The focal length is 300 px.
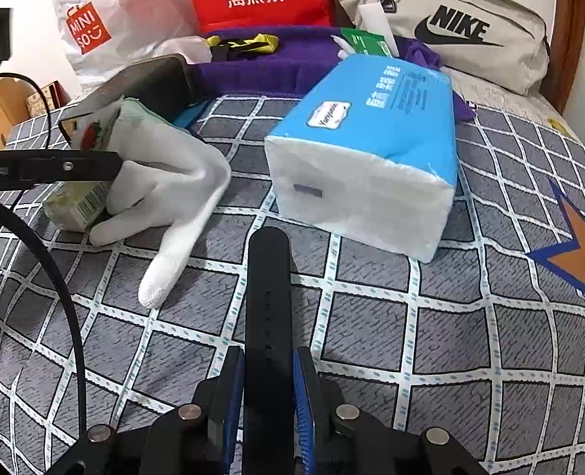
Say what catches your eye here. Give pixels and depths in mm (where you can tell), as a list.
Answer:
- blue tissue pack (364,155): 117 mm
- white glove (186,184): 163 mm
- green pack (80,203): 158 mm
- beige Nike pouch (455,25)
- black watch strap (268,290): 135 mm

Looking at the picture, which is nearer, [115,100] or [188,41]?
[115,100]

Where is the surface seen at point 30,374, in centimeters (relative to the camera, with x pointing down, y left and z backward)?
(7.7, 16.0, -11.2)

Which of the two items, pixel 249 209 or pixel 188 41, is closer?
pixel 249 209

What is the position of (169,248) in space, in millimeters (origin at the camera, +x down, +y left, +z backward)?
(5, 66, -151)

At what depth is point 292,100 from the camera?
269mm

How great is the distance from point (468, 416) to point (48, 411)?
8.30 inches

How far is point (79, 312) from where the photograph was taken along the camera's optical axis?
0.141 metres

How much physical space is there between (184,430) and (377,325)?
97 mm

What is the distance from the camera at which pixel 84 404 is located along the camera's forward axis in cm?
10.5

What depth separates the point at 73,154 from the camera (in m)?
0.129

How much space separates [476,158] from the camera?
0.203 meters

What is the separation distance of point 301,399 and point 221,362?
51 millimetres

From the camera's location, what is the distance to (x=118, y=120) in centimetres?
15.1

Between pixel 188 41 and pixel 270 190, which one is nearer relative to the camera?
pixel 270 190

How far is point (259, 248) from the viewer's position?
0.149 meters

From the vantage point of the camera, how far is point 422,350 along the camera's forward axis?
0.120 meters

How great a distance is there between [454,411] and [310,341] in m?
0.073
